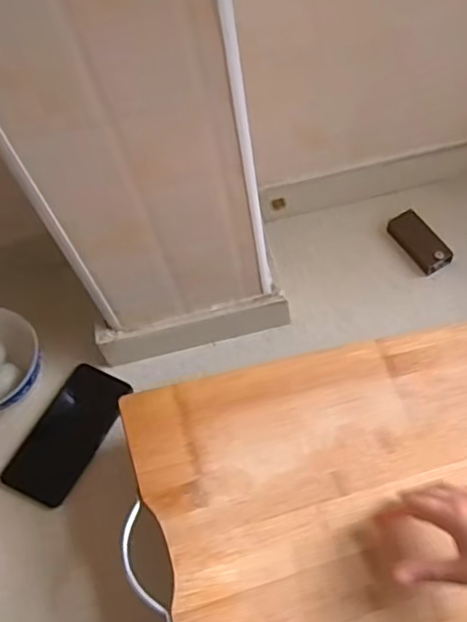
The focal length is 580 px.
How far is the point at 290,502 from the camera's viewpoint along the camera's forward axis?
0.532 m

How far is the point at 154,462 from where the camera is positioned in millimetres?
544

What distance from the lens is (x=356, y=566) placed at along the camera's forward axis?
0.491 metres

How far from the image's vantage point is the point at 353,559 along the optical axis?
1.624 feet

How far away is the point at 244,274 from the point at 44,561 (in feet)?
1.248

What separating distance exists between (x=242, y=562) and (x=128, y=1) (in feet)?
1.402

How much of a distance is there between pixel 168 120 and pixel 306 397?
0.279m

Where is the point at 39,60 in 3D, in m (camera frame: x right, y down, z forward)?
(-0.123, -0.158, 0.448)

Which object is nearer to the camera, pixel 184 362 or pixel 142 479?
pixel 142 479

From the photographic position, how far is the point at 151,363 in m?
0.741

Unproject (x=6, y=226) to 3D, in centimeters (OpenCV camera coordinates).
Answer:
(-27.6, -9.3, 81.4)

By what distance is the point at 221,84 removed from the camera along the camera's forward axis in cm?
48.2

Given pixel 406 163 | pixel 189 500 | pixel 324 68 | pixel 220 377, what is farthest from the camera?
pixel 406 163

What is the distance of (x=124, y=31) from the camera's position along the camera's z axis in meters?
0.442

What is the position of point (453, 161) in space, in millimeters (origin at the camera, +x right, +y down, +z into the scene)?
(306, -199, 808)

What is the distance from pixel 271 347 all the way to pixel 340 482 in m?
0.230

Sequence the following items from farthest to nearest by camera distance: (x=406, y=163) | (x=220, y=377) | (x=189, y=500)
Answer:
(x=406, y=163)
(x=220, y=377)
(x=189, y=500)

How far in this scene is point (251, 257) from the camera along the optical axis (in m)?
0.651

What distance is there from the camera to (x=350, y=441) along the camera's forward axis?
1.867 ft

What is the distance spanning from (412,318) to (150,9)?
457mm

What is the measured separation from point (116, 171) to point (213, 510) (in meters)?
0.305

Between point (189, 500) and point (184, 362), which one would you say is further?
point (184, 362)
